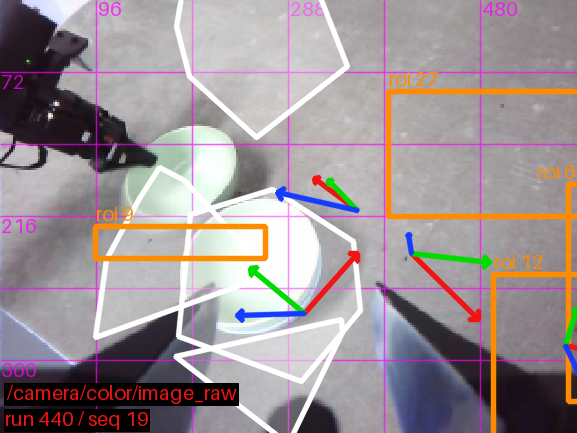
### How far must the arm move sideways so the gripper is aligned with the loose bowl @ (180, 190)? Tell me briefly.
For the loose bowl @ (180, 190): 14.8 centimetres to the left.

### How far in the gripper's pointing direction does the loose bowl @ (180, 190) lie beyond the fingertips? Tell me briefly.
Around 38.8 centimetres to go.

